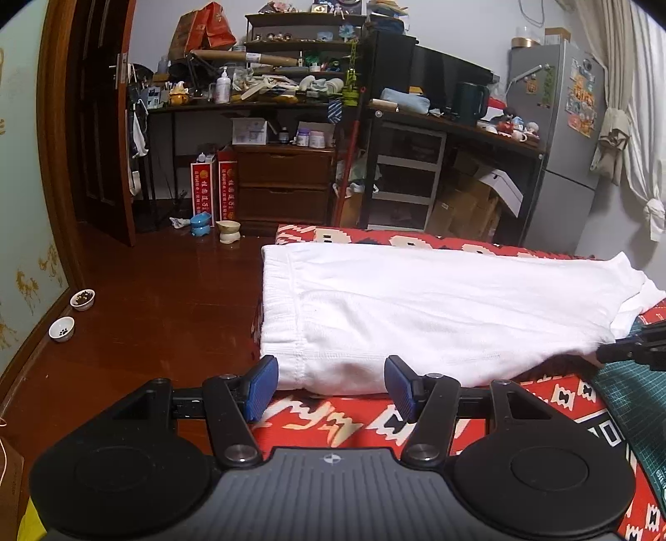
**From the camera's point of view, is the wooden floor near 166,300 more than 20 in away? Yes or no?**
yes

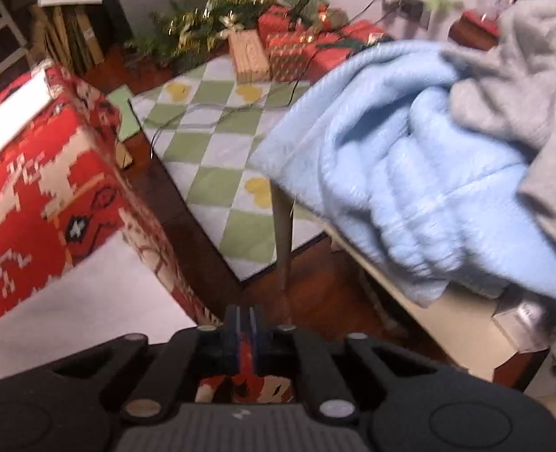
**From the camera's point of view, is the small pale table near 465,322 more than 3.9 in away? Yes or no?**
yes

